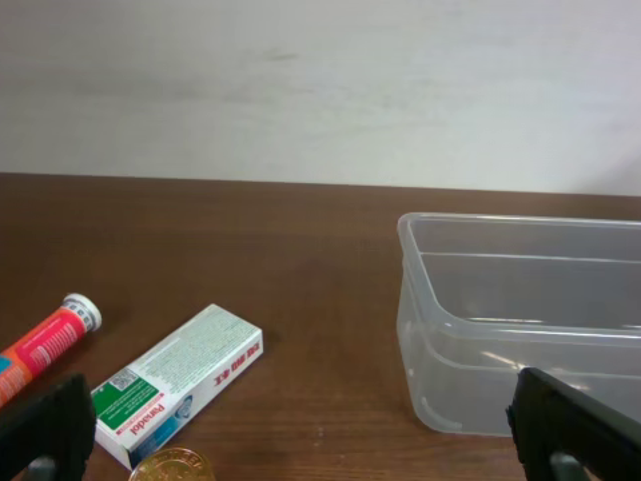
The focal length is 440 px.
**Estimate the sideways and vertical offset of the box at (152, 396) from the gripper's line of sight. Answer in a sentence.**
Correction is 3.8 inches left and 5.2 inches down.

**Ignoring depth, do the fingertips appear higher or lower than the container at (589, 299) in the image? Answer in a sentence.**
In the image, the fingertips appear lower than the container at (589, 299).

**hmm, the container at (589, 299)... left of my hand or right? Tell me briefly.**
Right, as far as I can tell.

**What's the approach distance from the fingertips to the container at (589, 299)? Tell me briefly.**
Approx. 9.3 inches.

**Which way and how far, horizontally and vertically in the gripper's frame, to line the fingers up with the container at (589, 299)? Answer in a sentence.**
Move the gripper 9.4 inches right and 5.2 inches down.

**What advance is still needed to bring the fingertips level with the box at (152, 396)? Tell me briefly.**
5.0 inches from the fingertips.

